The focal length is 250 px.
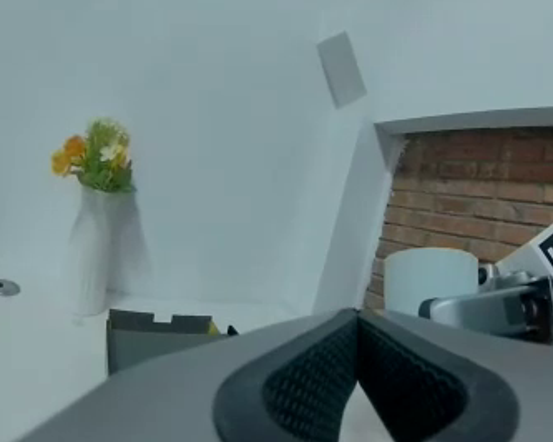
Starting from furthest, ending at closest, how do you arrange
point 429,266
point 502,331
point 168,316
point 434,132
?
point 434,132 → point 168,316 → point 429,266 → point 502,331

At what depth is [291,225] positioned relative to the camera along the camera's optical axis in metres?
0.794

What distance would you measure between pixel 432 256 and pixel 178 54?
2.266 ft

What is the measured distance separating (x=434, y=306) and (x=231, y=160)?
628mm

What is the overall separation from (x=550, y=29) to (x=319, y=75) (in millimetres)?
713

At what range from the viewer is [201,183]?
2.138 feet

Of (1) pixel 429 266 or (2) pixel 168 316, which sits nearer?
(1) pixel 429 266

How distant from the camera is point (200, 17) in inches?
21.69

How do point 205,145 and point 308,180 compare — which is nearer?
point 205,145

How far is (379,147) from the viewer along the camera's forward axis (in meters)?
0.747

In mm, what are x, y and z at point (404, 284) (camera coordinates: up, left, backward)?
(-47, -87, -158)

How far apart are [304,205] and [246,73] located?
42.7cm

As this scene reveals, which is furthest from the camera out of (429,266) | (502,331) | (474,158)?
(474,158)

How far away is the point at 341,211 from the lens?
27.98 inches

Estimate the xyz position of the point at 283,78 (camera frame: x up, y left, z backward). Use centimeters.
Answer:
(42.4, -0.1, -69.7)

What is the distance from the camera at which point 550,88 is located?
0.929 ft

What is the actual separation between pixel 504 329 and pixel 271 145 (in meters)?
0.698

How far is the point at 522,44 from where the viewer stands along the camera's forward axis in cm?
33.3

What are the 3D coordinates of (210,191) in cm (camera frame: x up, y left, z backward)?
(7.2, 17.2, -66.4)

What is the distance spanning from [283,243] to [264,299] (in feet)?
0.604

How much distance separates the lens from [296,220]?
2.623 feet

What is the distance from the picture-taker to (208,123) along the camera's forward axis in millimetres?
630

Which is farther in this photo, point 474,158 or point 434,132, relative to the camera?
point 434,132
